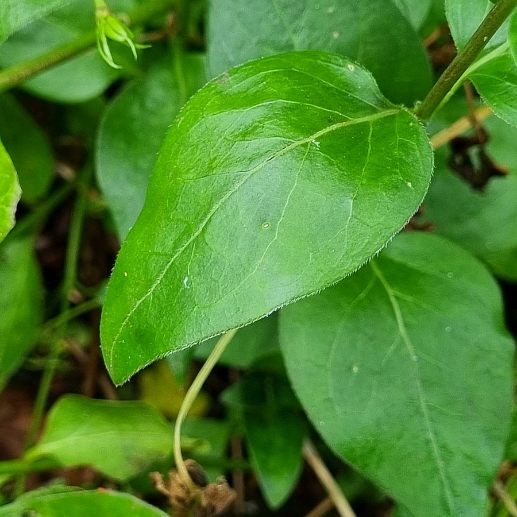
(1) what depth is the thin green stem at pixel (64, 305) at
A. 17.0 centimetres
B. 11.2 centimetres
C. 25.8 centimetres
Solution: C
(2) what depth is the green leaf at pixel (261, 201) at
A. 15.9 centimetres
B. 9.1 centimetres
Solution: A
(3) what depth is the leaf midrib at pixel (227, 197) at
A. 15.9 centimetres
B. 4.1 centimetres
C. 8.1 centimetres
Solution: A
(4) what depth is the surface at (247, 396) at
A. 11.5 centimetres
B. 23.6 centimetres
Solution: B
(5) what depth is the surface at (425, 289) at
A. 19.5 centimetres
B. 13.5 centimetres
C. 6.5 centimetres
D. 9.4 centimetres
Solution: A
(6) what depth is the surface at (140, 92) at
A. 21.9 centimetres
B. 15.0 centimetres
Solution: A
